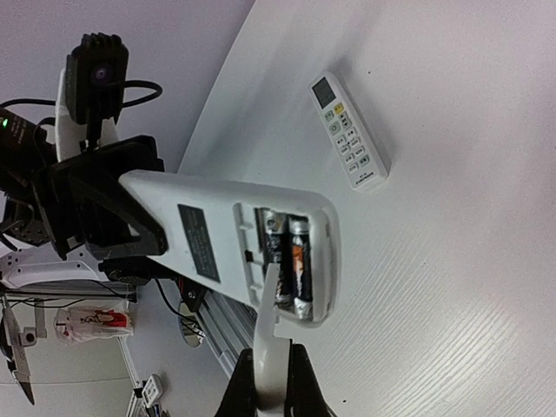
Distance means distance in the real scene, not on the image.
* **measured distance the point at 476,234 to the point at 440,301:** 6 centimetres
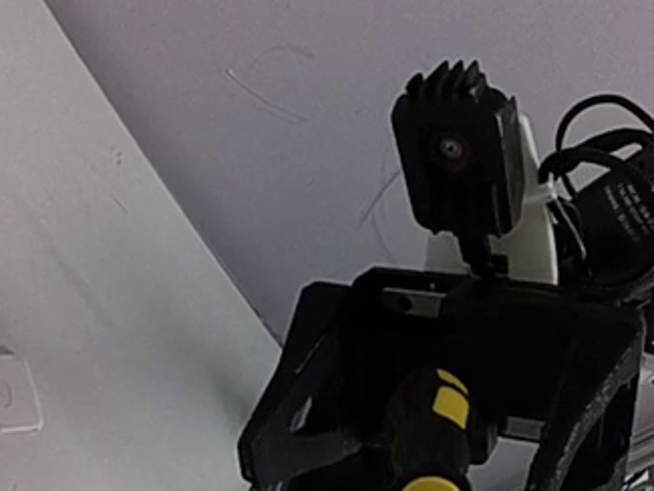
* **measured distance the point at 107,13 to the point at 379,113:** 31 centimetres
